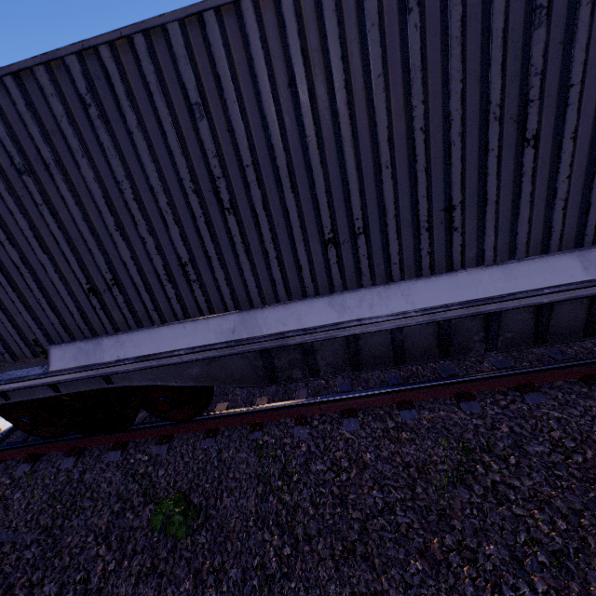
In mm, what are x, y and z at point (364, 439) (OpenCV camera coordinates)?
(756, 1602, 3385)

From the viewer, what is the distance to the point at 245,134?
2428mm

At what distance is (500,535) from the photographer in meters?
2.38

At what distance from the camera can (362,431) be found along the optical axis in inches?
136

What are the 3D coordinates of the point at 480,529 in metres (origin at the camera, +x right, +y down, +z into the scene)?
(1.50, 1.90, 2.45)

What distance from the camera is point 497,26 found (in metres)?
2.08

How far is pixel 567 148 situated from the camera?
93.2 inches

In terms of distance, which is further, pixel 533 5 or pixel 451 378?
pixel 451 378

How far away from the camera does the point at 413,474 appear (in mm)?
2977

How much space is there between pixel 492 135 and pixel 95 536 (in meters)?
5.31

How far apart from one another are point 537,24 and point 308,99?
1.64 meters

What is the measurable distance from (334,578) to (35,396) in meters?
3.85

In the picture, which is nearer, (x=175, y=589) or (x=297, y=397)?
(x=175, y=589)

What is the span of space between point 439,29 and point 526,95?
0.82 metres

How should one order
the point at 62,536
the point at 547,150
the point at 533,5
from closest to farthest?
the point at 533,5 → the point at 547,150 → the point at 62,536

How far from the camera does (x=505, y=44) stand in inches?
83.9

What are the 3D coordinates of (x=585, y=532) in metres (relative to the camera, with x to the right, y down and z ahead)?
(2.20, 1.79, 2.28)

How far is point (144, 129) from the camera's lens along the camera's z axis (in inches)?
97.0

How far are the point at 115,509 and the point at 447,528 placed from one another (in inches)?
137

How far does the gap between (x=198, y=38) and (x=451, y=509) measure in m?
4.36

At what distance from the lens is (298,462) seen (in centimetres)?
334

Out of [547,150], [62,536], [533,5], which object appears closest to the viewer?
[533,5]

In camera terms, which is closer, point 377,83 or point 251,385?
point 377,83
